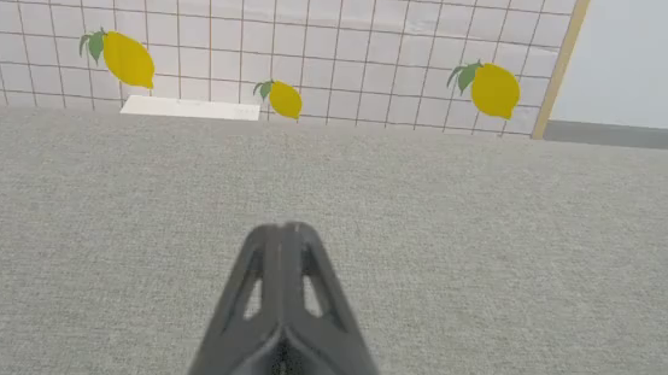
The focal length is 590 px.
Operator: Please tell me whether the surface at (246, 71) or the surface at (664, 286) is farther from the camera.
Robot: surface at (246, 71)
Operator: Tell me the distance between the camera and the surface at (466, 25). (Unit: millimeters) Number only.
Robot: 907
Operator: Compute the norm of the vector from the surface at (466, 25) to the surface at (347, 63). (Unit: millimeters) Number only.
Robot: 181
Operator: What's the range from the camera to the surface at (408, 83)? (Unit: millimeters) Number only.
Robot: 952
